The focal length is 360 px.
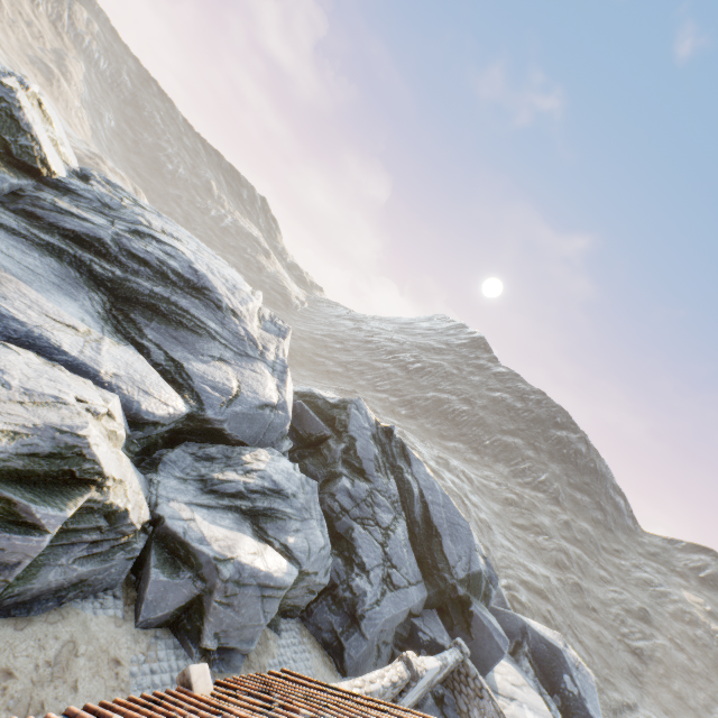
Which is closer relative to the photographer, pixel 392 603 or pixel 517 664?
pixel 392 603

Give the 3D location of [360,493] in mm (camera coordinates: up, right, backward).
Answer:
(-6541, 82, -17516)

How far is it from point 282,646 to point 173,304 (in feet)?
42.8

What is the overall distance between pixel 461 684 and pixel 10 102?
91.9 ft

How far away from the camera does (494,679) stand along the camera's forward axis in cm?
1716

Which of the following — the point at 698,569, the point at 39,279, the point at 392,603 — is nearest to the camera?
the point at 39,279

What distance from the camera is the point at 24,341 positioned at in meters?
8.78

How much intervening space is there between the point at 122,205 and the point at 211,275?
5082mm

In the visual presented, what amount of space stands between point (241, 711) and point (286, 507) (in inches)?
338

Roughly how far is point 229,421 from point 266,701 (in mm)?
9102

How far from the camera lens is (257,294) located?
68.5 feet

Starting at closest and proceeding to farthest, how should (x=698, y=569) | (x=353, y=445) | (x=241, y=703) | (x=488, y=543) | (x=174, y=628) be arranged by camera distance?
(x=241, y=703) → (x=174, y=628) → (x=353, y=445) → (x=488, y=543) → (x=698, y=569)

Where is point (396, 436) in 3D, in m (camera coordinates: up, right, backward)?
(-4.89, 2.36, -22.53)

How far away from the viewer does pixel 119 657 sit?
7805mm

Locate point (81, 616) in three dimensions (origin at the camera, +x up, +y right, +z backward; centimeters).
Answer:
(-563, -607, -784)

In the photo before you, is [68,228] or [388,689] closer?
[388,689]

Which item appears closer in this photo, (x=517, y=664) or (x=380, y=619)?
(x=380, y=619)

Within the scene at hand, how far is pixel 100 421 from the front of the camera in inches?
320

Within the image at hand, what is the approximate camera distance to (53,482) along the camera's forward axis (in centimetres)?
673

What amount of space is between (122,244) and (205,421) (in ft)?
26.1

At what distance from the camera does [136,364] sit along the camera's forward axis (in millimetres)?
11320

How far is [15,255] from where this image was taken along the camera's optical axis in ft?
36.0

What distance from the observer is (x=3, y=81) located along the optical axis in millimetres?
12711
